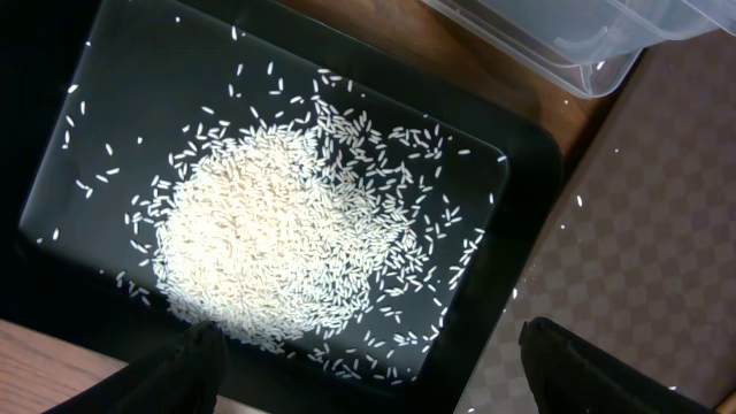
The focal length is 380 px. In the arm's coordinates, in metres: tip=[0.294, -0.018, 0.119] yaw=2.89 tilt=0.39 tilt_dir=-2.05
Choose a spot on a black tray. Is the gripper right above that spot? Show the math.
Black tray: at (67, 306)
Where the gripper would land: (349, 248)
Error right in the image ≈ -0.152 m
Error up in the image ≈ -0.029 m
Image right, in the arm's axes = (cos(yaw), sin(yaw)) = (cos(2.89), sin(2.89)) = (-0.969, 0.249)
Image up, in the arm's axes = (-sin(yaw), cos(yaw)) = (-0.249, -0.969)
Move = error right × image right + error up × image up = -0.152 × (-0.969, 0.249) + (-0.029) × (-0.249, -0.969) = (0.155, -0.010) m
Target = tip + move = (0.294, -0.018) + (0.155, -0.010) = (0.449, -0.028) m
Distance to move = √(0.155² + (-0.010)²) = 0.155 m
Lined up (within 0.02 m)? 0.155 ≥ 0.02, so no
